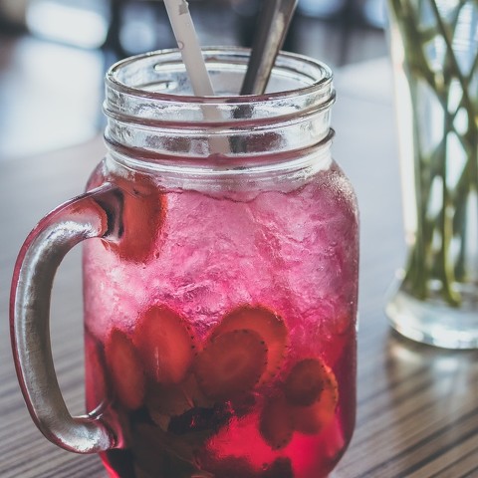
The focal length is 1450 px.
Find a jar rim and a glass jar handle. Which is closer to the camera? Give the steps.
Jar rim: pixel (219, 57), depth ≈ 47.5 cm
Glass jar handle: pixel (38, 319), depth ≈ 42.1 cm
Compare the depths: 42.1 < 47.5
Closer to the camera: glass jar handle
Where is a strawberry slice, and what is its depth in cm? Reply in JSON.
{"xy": [138, 218], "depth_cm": 42.4}
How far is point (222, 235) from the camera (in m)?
0.419
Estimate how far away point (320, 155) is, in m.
0.442
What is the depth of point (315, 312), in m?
0.437
